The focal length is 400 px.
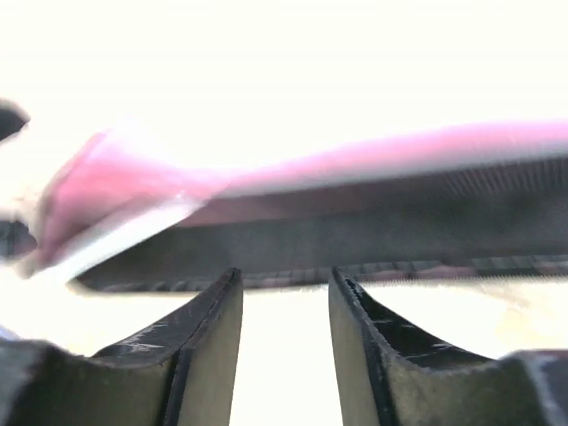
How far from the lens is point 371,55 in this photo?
0.218 meters

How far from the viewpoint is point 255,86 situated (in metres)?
0.257

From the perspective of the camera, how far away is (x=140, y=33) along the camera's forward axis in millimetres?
304

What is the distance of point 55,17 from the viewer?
1.167 ft

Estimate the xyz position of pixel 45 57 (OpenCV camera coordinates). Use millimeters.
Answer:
(-219, -143, 369)

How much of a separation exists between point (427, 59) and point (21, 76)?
1.259ft

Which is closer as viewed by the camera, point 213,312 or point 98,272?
point 213,312

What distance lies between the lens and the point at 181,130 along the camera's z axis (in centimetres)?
29.3

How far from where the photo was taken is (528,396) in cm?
3.1

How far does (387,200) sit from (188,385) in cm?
17.4

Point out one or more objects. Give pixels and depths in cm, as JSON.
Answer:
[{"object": "bag", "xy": [360, 213], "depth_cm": 23.0}]

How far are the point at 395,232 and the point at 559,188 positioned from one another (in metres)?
0.079

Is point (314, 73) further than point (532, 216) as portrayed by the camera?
Yes

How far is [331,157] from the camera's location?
23.5 centimetres

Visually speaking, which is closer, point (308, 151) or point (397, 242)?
point (397, 242)

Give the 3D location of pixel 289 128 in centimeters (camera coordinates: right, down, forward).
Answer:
(0.3, -5.2, 24.8)

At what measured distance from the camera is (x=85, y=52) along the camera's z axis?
1.113ft

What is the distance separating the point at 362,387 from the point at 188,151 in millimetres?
244
